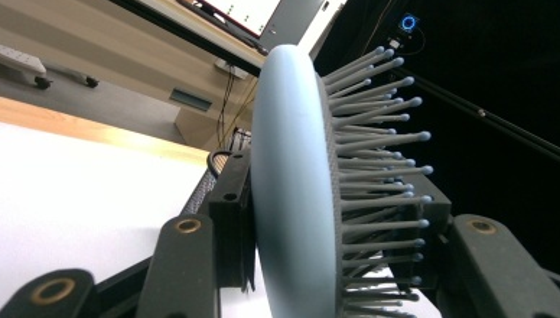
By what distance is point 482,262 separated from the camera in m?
0.060

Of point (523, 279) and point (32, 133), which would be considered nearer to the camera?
point (523, 279)

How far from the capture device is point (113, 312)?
63 mm

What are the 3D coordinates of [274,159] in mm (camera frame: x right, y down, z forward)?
(-1, 0, 72)

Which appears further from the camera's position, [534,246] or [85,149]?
[534,246]

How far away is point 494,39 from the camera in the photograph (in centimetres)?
117.3

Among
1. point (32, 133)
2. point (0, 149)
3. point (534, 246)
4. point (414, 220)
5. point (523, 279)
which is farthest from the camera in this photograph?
point (534, 246)

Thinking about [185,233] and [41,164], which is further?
[41,164]

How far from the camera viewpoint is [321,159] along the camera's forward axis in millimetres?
71

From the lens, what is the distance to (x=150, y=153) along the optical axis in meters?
0.424

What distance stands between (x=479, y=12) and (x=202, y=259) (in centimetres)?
152.3

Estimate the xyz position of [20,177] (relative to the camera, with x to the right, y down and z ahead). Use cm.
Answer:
(-22.4, 1.6, 27.1)

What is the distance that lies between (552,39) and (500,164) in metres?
0.453

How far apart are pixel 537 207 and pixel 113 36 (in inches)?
65.29

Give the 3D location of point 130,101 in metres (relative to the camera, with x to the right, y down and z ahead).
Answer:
(-0.988, -0.378, 2.074)

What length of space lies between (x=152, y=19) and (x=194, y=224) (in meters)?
1.076

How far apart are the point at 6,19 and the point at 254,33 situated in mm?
1122

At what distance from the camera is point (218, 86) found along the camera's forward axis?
1583mm

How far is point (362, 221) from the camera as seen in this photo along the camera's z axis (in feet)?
0.269

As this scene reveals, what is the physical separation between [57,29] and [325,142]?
1.432 meters

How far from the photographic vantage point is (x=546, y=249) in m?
1.005

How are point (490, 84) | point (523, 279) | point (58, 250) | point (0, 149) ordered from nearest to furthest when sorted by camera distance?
point (523, 279) < point (58, 250) < point (0, 149) < point (490, 84)

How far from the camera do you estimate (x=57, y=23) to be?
1.134 meters
